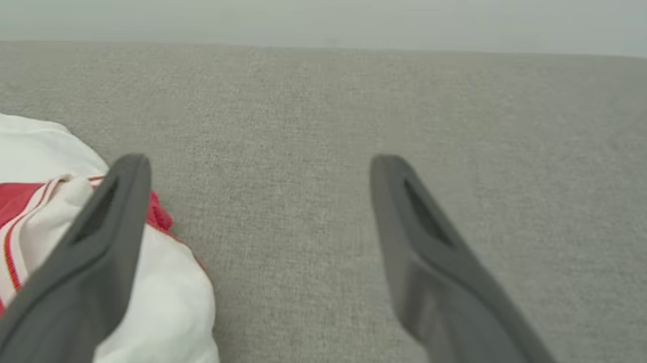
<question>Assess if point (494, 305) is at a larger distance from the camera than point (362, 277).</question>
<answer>No.</answer>
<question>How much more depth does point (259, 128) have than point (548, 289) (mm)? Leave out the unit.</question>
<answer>84</answer>
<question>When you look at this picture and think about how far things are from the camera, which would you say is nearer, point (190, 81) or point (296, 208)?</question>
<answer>point (296, 208)</answer>
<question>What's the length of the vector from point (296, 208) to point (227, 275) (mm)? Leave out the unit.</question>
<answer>58</answer>
